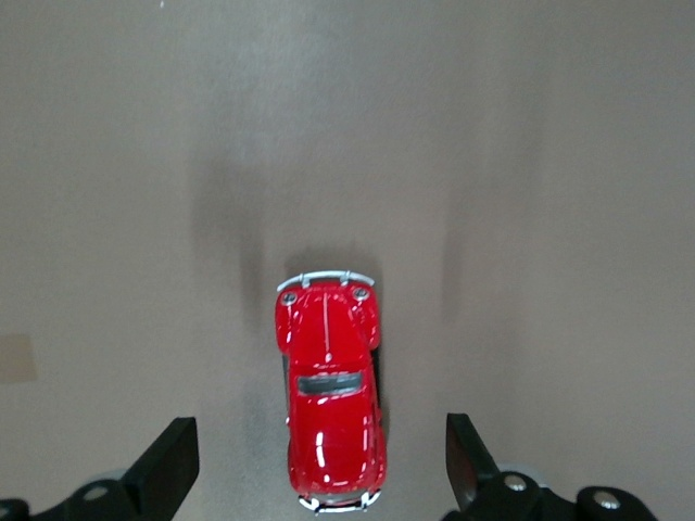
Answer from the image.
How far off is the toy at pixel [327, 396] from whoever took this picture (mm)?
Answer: Approximately 172mm.
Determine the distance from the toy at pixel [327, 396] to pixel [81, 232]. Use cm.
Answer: approx 13cm
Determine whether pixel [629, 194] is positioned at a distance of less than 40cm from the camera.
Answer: Yes
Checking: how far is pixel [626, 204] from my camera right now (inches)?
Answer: I'd estimate 8in.
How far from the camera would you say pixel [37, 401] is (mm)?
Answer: It's 196mm away.
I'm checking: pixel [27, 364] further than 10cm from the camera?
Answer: Yes
